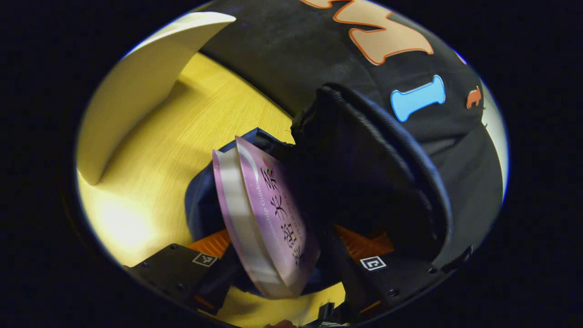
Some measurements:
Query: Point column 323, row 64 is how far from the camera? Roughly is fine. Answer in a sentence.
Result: I'd estimate 28 centimetres.
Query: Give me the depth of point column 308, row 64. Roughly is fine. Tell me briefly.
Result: Roughly 29 centimetres.
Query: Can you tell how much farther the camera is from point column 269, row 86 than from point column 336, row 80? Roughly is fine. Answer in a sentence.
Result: My estimate is 6 centimetres.
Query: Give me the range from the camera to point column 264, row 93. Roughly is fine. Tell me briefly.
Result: 41 centimetres or so.
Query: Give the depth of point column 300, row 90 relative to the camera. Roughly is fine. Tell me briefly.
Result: Roughly 37 centimetres.
